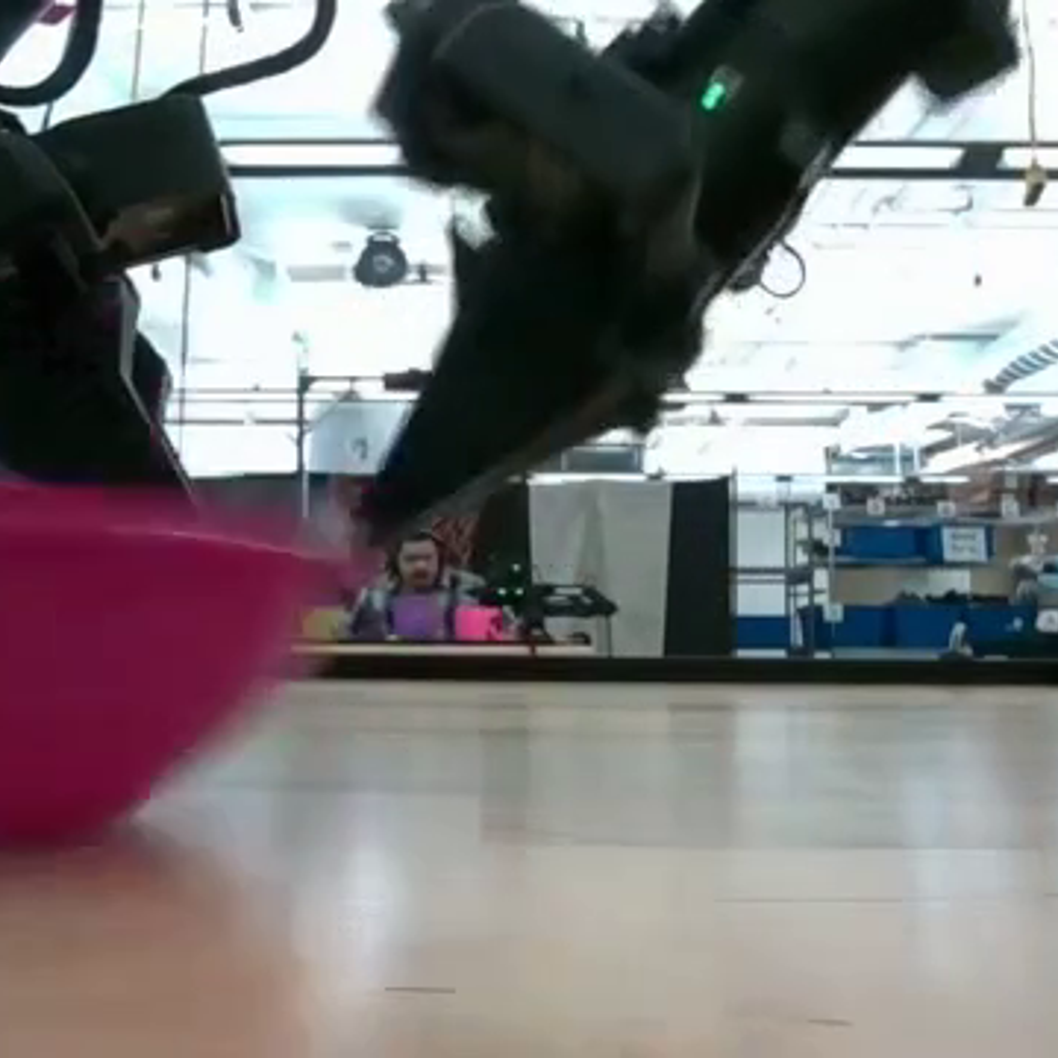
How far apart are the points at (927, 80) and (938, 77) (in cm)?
0.5
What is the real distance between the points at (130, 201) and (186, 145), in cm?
2.4
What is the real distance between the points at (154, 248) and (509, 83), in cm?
18.5
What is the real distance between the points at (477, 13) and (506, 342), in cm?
8.8
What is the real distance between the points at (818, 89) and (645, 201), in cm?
10.3
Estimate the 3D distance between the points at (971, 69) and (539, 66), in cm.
16.0
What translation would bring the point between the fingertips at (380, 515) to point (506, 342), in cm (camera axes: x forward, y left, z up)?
-1.5, -3.5, 4.5
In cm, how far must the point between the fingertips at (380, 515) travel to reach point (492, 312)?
6.3
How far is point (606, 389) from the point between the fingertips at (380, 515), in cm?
7.3
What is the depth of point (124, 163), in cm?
28.0
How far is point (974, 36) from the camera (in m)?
0.26
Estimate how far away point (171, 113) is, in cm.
28.5
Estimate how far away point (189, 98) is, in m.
0.29
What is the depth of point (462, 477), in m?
0.25
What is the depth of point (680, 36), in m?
0.24
